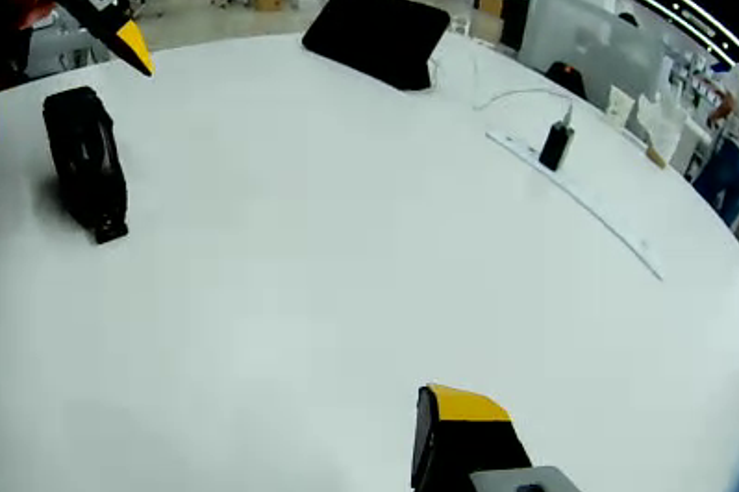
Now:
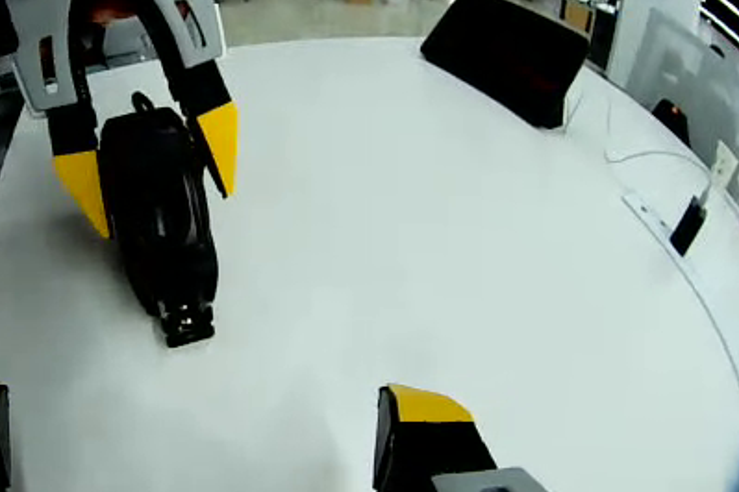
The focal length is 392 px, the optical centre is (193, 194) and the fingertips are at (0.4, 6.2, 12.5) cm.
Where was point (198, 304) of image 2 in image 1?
[120, 210]
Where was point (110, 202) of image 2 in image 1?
[52, 145]
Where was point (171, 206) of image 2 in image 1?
[92, 141]
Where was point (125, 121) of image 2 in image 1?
[61, 94]
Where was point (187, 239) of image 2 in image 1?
[103, 166]
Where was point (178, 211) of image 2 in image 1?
[96, 145]
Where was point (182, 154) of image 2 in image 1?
[97, 111]
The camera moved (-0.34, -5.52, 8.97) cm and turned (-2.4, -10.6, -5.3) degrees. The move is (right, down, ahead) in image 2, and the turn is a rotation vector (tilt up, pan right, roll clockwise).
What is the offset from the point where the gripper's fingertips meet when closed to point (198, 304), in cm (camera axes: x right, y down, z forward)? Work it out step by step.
Same point in image 1: (120, 210)
Lens distortion: small
With the camera's turn undone = (120, 210) rotated by (2.4, 10.6, 5.3) degrees = (193, 190)
Shift in y = 190 - 304 = -114 px
Pixels from centre = 190 - 194 = -4 px
Depth = (focal length × move down - pixels from centre × move ahead) / shift = (392 × (-5.52) - (-4) × 8.97) / (-114) = (-2163.84 - (-35.88)) / (-114) = -2127.96 / (-114) = 18.7 cm
Right of the camera ≈ 0.2 cm
Down from the camera ≈ 5.4 cm
Offset = (right, down, depth) - fingertips = (0.2, 5.4, 18.7) - (0.4, 6.2, 12.5) = (-0.2, -0.8, 6.2) cm
Between the fingers? no
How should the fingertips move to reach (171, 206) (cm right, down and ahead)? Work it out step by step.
Same point in image 1: (92, 141)
Lens distortion: small
With the camera's turn undone = (92, 141) rotated by (2.4, 10.6, 5.3) degrees = (172, 120)
Shift in y = 120 - 206 = -86 px
Pixels from centre = 120 - 194 = -74 px
Depth = (focal length × move down - pixels from centre × move ahead) / shift = (392 × (-5.52) - (-74) × 8.97) / (-86) = (-2163.84 - (-663.78)) / (-86) = -1500.06 / (-86) = 17.4 cm
Right of the camera = (x - centre x) × depth / focal length = (171 - 193) × 17.4 / 392 = -1.0 cm
Down from the camera = (y - centre y) × depth / focal length = (206 - 194) × 17.4 / 392 = 0.5 cm
Offset = (right, down, depth) - fingertips = (-1.0, 0.5, 17.4) - (0.4, 6.2, 12.5) = (-1.4, -5.7, 4.9) cm
Between the fingers? no
